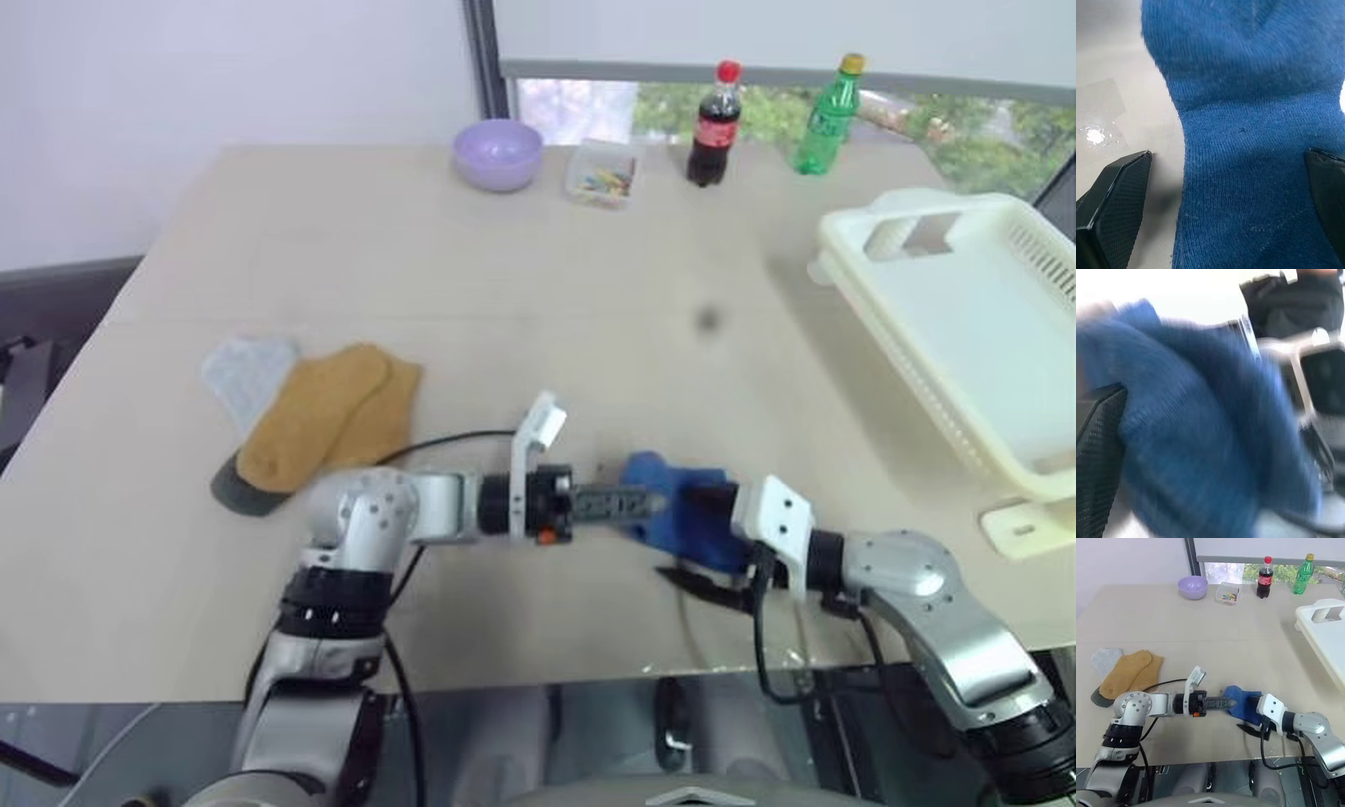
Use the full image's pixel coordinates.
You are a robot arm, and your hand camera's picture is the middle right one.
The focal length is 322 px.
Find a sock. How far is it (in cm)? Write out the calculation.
Position in the image: (1197, 439)
Endpoints: (1126, 450), (1285, 391)
Apparent span = √((1285 - 1126)² + (450 - 391)²) = 170 px
Physical span ≈ 5.1 cm
Distance = focal length × physical span / apparent span = 322 × 5.1 / 170 = 9.7 cm
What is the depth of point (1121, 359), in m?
0.094
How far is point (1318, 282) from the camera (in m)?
0.945
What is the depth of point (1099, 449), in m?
0.074
